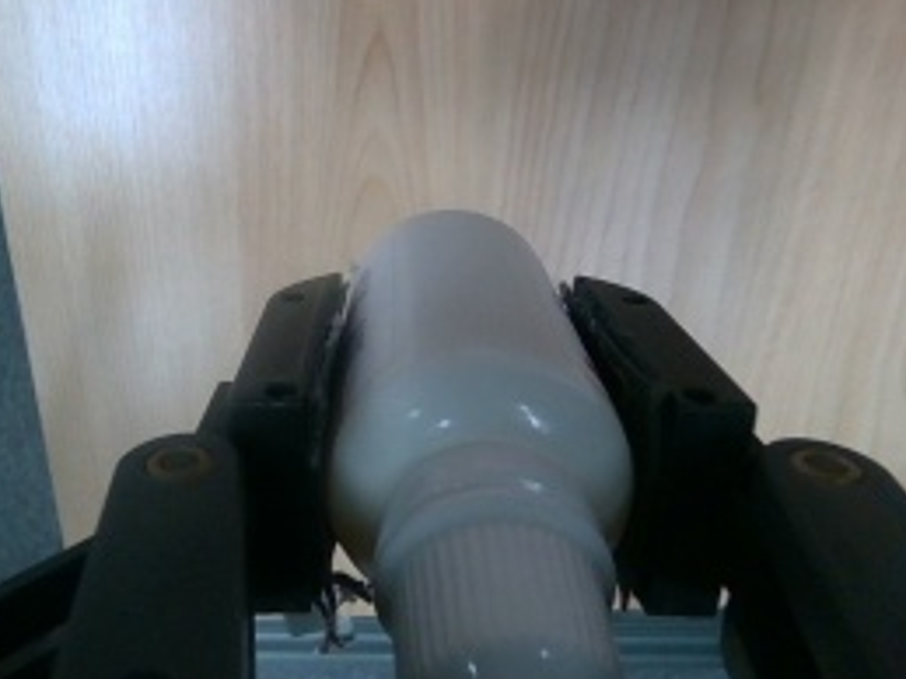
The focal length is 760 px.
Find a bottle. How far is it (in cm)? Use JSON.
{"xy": [480, 463], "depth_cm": 6.9}
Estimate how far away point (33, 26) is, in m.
0.233
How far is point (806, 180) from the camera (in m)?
0.267
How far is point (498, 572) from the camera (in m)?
0.061
